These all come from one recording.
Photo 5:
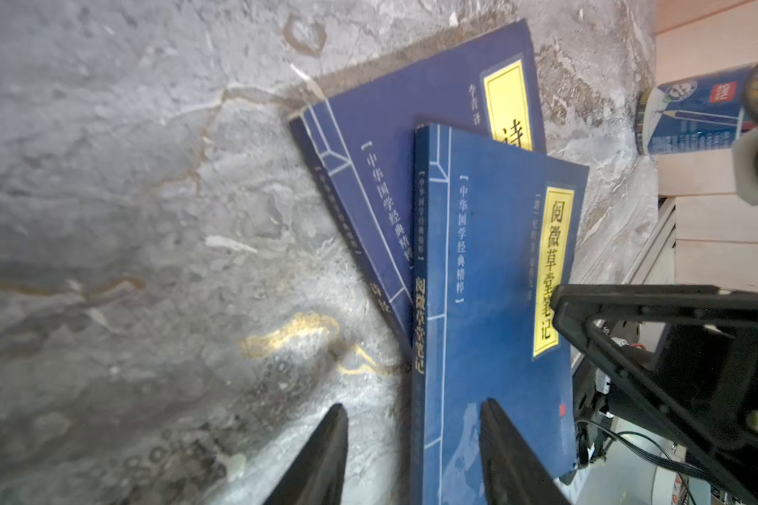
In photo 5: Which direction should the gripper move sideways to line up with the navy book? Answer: right
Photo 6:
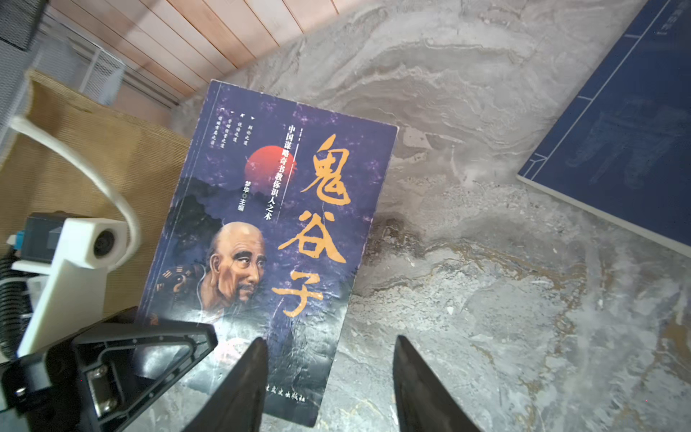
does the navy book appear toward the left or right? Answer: right
